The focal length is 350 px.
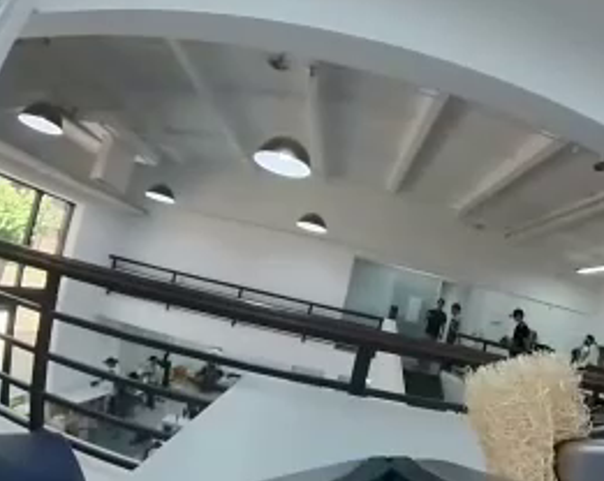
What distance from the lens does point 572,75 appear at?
1337 millimetres

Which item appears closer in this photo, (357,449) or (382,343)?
(357,449)

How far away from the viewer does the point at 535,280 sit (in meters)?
5.387

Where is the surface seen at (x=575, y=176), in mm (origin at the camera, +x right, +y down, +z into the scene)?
(3697, -1003, 3886)

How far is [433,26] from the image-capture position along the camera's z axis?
56.29 inches

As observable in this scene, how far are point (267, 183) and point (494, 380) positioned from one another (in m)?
6.826

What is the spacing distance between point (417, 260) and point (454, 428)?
18.356ft

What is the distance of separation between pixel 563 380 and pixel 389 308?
643.9 cm

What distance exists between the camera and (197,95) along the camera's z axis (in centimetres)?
510.3

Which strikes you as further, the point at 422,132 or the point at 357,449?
the point at 422,132

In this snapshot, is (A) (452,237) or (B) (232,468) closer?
(B) (232,468)

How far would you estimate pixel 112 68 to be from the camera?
464.3 centimetres

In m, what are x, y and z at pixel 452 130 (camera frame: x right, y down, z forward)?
(2.000, -1.567, 4.431)

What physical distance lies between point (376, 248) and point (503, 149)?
2884 millimetres

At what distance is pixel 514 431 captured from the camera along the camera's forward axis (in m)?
0.130

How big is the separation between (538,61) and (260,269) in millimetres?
5796

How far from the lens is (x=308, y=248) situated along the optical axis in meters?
6.650

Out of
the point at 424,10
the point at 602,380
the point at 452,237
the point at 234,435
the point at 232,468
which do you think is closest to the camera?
the point at 232,468

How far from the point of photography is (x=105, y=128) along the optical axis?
14.846 ft

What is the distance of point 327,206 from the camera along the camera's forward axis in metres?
6.616

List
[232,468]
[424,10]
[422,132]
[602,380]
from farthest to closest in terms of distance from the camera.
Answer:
[422,132] > [424,10] > [602,380] > [232,468]

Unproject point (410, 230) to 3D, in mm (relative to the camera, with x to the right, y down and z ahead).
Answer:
(2028, -222, 6354)

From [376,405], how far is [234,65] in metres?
4.389
